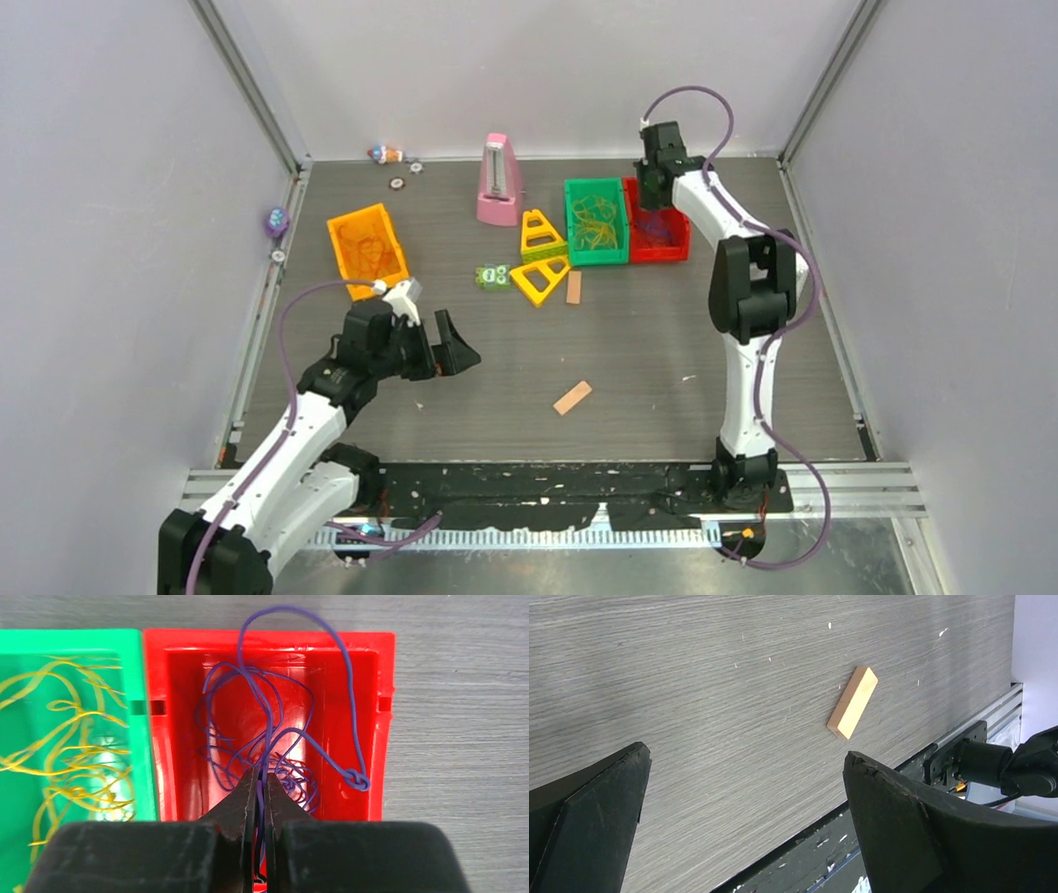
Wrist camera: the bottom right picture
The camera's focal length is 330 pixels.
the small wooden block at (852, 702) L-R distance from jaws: Right: 103 mm.
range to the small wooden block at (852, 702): 325 mm.
